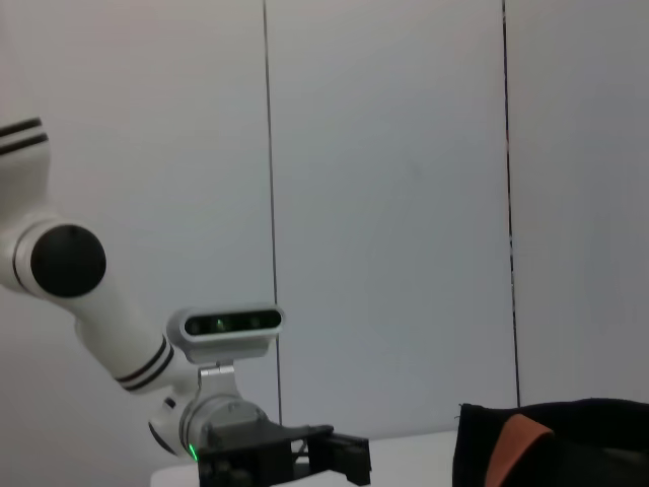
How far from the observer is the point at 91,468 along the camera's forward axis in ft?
2.773

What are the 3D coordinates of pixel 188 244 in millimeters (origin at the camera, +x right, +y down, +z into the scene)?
(-205, -1, 880)

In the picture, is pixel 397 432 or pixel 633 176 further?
pixel 397 432

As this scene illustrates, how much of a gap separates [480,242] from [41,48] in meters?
0.701

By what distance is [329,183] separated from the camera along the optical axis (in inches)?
36.69

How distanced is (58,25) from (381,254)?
557mm

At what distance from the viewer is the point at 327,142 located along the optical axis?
3.055ft

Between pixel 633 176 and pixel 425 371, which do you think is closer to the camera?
pixel 633 176

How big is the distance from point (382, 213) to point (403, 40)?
27.2 cm

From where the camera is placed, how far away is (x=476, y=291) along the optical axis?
98.9 centimetres

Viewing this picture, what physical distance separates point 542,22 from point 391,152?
0.292m

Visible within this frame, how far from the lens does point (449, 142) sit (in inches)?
38.58

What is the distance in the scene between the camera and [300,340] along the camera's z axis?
91.8 centimetres

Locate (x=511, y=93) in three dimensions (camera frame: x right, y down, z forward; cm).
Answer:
(29.2, -24.4, 100.0)

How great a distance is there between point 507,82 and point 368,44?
0.241 meters

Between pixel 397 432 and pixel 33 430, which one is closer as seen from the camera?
pixel 33 430

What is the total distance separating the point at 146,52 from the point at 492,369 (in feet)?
2.336

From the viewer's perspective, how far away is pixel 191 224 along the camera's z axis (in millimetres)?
881

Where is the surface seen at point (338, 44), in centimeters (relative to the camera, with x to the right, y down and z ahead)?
(1.1, -30.4, 93.5)

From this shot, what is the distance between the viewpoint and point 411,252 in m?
0.963

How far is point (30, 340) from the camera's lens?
2.709 feet
